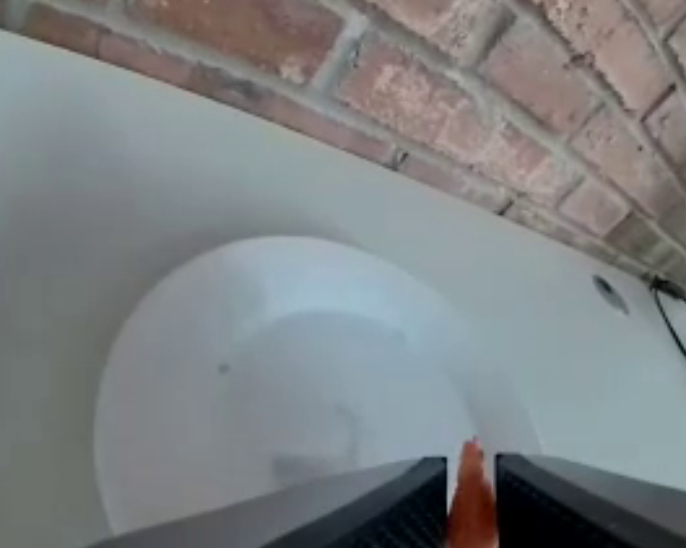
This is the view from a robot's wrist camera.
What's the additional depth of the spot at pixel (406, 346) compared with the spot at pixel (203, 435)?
5.2 centimetres.
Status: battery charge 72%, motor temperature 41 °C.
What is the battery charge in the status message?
The battery charge is 72%.
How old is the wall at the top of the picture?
I can't tell the wall's age from the photo.
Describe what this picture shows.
A gripper holds a pointed orange object above a round white plate on a white surface, next to a brick wall.
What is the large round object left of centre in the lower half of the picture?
A white plate
